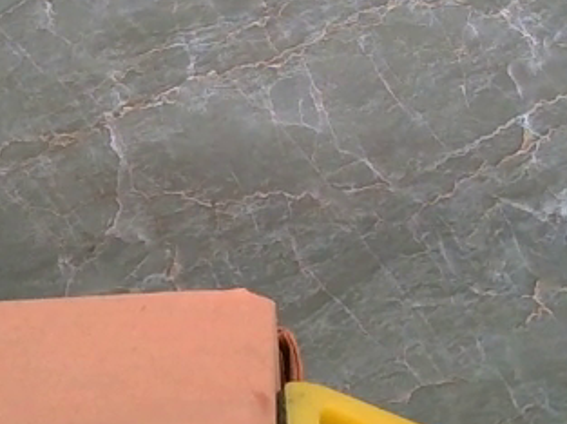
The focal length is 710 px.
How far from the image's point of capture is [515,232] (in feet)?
0.720

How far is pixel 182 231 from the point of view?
224mm

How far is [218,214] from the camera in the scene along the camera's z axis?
22.6 cm

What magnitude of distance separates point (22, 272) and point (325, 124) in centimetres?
10.8

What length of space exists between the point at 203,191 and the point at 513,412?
0.112 meters

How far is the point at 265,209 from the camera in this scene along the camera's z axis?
226 millimetres

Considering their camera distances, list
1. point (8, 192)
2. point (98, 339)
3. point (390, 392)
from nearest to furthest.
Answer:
point (98, 339) < point (390, 392) < point (8, 192)

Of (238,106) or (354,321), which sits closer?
(354,321)

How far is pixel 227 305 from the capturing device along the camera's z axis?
105 mm

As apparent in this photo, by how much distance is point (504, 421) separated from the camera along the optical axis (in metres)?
0.199

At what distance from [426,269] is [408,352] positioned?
26 millimetres

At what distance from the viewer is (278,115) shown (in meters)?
0.239

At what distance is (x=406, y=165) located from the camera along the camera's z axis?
0.230 meters

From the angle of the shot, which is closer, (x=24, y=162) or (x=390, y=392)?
(x=390, y=392)

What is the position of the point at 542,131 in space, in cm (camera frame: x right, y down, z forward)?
(8.5, -2.7, 23.2)

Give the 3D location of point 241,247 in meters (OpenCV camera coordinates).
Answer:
(-0.013, 0.011, 0.221)

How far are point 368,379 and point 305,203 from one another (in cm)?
5.7

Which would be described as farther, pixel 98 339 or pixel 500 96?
pixel 500 96

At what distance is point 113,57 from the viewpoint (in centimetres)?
25.1

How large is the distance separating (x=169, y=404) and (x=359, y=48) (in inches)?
7.32

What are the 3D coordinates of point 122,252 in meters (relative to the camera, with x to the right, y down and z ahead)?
(-0.050, 0.012, 0.222)

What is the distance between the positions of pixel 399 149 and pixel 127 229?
9.1 centimetres

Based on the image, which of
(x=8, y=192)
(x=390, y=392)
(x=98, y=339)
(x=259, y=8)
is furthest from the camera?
(x=259, y=8)
